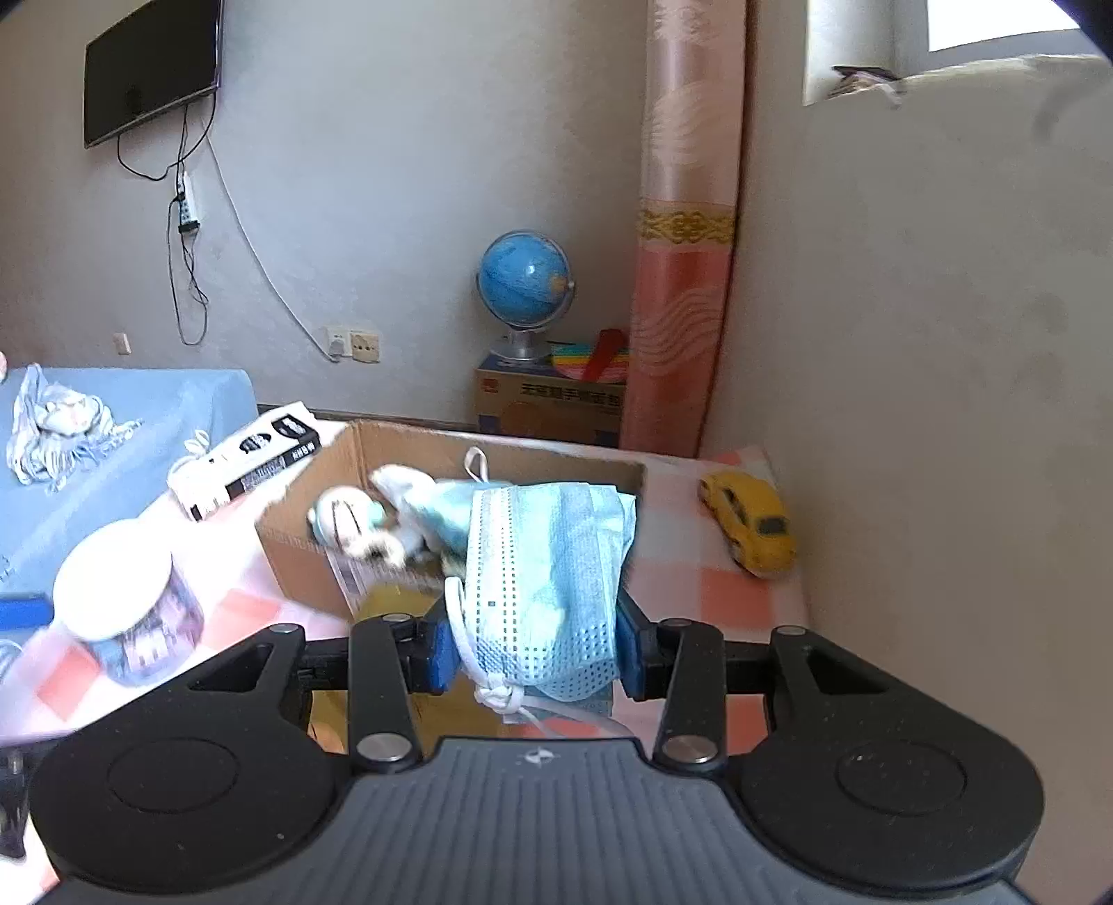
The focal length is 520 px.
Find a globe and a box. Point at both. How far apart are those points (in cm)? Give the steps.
Globe: pixel (527, 287), depth ≈ 101.1 cm
Box: pixel (365, 444), depth ≈ 39.7 cm
Gap across the image ≈ 37.7 cm
Depth gap = 101.1 − 39.7 = 61.4 cm
Straight-line distance = √(gap across the image² + depth gap²) = √(37.7² + 61.4²) = 72.1 cm
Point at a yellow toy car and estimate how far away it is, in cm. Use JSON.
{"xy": [748, 507], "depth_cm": 36.8}
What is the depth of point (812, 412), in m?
0.383
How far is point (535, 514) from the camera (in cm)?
14.2
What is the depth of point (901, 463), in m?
0.235
